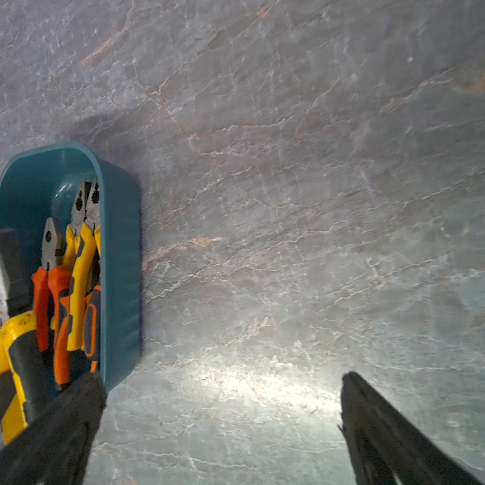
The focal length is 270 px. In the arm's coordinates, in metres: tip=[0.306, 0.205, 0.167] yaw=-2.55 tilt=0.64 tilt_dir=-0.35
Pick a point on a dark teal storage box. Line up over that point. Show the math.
Dark teal storage box: pixel (44, 174)
Spot straight below the gripper: (291, 305)
Error right in the picture ≈ -0.272 m
Error up in the picture ≈ 0.126 m
Picture right, in the arm's axes = (cos(yaw), sin(yaw)) = (cos(-2.55), sin(-2.55)) = (-0.830, -0.558)
Picture up, in the arm's axes = (-sin(yaw), cos(yaw)) = (0.558, -0.830)
Move = error right * picture right + error up * picture up = -0.272 * (-0.830, -0.558) + 0.126 * (0.558, -0.830) = (0.296, 0.047) m
Target = tip + move = (0.306, 0.205) + (0.296, 0.047) = (0.602, 0.252) m
Distance to move = sqrt(0.296^2 + 0.047^2) = 0.300 m
Lined up to begin with (within 0.02 m)? 0.300 >= 0.02, so no
